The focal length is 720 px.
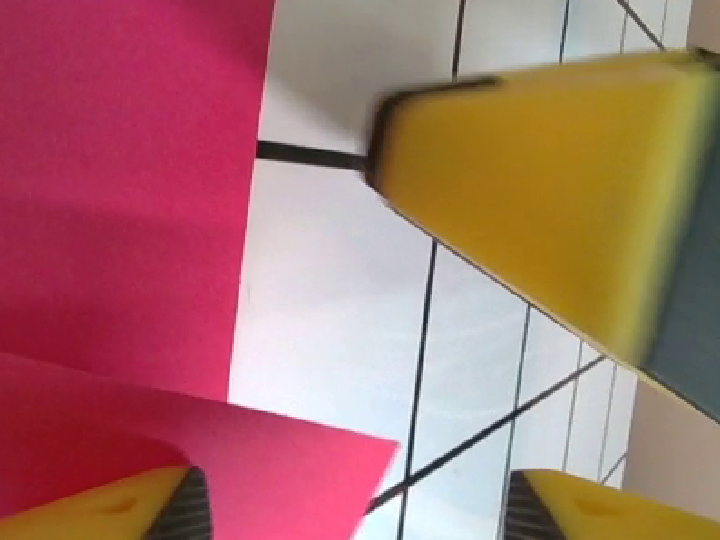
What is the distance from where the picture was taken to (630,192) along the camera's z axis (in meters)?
0.083

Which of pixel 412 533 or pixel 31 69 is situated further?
pixel 412 533

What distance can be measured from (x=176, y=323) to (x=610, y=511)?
8.6 centimetres

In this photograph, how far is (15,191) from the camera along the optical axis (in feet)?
0.338

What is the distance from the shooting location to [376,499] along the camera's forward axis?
8.56 inches

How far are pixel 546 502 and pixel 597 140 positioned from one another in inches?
1.64

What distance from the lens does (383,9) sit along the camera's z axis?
7.02 inches

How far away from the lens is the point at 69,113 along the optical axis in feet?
0.355

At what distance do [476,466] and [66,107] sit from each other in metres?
0.225

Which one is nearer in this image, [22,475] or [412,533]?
[22,475]

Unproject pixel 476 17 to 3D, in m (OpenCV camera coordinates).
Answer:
(0.037, -0.080, 0.224)

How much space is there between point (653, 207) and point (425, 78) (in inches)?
5.13

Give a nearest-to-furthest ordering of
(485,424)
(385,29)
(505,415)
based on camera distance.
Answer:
(385,29), (485,424), (505,415)

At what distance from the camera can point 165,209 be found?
129 millimetres

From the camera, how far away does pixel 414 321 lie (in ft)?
0.726

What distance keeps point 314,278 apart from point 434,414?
93mm

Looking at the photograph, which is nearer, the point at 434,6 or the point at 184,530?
the point at 184,530

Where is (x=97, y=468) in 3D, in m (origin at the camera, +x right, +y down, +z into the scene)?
(-0.037, 0.028, 0.102)

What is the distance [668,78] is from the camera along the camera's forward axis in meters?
0.081

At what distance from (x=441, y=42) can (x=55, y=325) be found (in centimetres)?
14.1

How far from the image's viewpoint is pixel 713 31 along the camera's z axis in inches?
23.27

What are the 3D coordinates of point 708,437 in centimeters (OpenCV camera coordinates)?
(29.4, 14.1, 61.4)

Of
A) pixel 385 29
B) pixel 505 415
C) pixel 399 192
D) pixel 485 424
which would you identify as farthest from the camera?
pixel 505 415
